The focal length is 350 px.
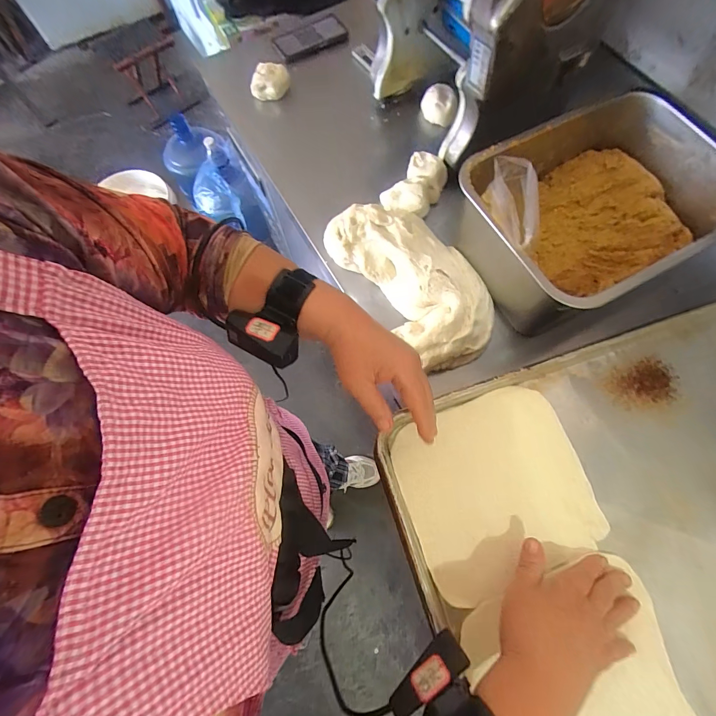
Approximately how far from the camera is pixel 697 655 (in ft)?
1.092

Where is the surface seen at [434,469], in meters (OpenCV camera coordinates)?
(0.086, 0.125, 0.395)

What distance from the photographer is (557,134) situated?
1.732ft

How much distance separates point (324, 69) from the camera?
0.792m

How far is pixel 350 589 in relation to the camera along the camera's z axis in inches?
45.36

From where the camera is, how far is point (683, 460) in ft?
1.276

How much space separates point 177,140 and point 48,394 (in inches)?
56.71

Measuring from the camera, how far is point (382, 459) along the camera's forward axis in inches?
14.56

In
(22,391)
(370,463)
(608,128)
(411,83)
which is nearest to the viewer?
(22,391)

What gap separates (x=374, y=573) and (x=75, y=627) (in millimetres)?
1189

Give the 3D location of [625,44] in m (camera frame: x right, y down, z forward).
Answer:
(0.587, -0.688, 0.770)

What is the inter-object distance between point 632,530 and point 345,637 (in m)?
1.070

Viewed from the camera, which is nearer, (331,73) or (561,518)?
(561,518)

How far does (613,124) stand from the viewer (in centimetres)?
54.7

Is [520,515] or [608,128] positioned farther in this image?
[608,128]

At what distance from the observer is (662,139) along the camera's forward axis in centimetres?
55.6

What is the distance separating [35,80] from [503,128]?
2556mm

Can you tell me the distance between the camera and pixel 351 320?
12.61 inches

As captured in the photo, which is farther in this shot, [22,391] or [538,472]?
[538,472]

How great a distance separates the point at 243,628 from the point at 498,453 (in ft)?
0.969

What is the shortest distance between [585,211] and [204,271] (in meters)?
0.592

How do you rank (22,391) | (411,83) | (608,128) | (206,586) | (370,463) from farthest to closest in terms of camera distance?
(370,463)
(411,83)
(608,128)
(206,586)
(22,391)

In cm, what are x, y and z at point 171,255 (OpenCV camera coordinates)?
(-15.9, -8.8, 29.8)
